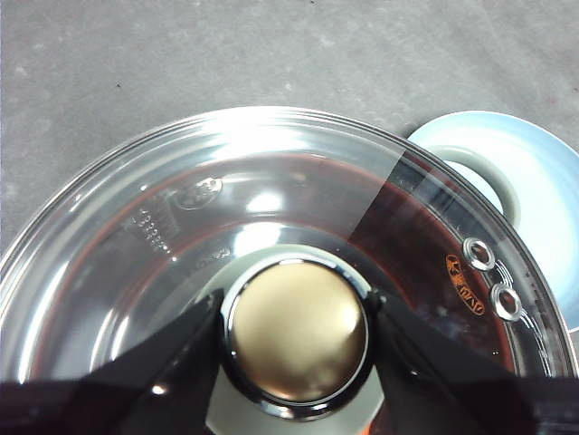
shallower of the surface at x=49, y=333 and the knob at x=297, y=326 = The knob at x=297, y=326
farther from camera (the surface at x=523, y=52 vs the surface at x=314, y=209) = The surface at x=523, y=52
the knob at x=297, y=326 ↔ the surface at x=208, y=397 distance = 2.9 centimeters
closer: the surface at x=542, y=170 or the surface at x=317, y=275 = The surface at x=317, y=275
camera range to the surface at x=208, y=397 = 10.7 centimeters
the surface at x=254, y=370 depth from viewpoint = 10.7 centimeters
real distance the surface at x=317, y=275 to the surface at x=254, y=370 = 3.1 centimeters
direct distance the surface at x=49, y=333–the surface at x=542, y=170 = 41.1 centimeters
